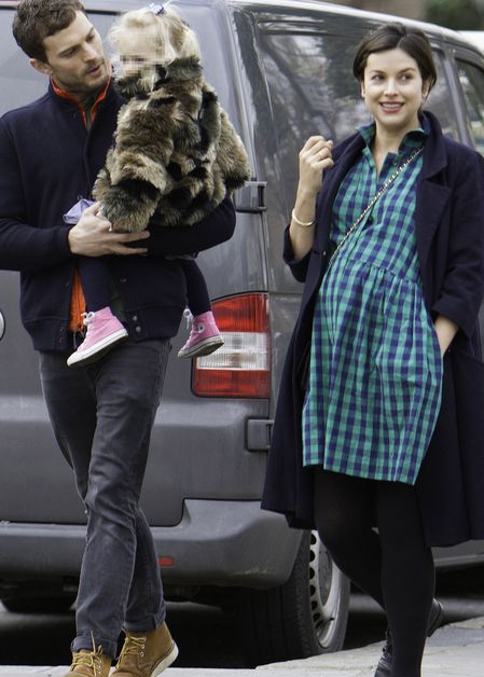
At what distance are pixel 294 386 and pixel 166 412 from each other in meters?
1.69

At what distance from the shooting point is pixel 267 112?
13.1 meters

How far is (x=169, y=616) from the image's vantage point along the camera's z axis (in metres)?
17.3

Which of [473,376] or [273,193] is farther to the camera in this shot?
[273,193]

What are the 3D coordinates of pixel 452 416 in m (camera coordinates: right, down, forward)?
(0.51, 0.19, 10.42)

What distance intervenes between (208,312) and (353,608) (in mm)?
6244

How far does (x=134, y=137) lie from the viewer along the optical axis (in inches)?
427

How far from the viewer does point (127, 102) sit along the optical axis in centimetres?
1104

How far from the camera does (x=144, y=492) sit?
487 inches

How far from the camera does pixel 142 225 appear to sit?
10734 millimetres

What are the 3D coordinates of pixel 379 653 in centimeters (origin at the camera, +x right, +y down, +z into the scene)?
(43, 99, 1330)

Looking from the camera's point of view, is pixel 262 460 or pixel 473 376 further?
pixel 262 460

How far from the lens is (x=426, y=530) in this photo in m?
10.4

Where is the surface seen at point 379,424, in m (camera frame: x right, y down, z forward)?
(0.34, 0.21, 10.41)

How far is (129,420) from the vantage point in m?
10.9

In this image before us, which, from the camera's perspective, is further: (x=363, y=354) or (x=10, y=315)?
(x=10, y=315)

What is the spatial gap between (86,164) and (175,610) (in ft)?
21.5

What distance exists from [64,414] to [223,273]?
4.30ft

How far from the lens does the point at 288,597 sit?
1317 centimetres

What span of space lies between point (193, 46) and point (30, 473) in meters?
1.98

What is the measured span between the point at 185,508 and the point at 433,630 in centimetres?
133
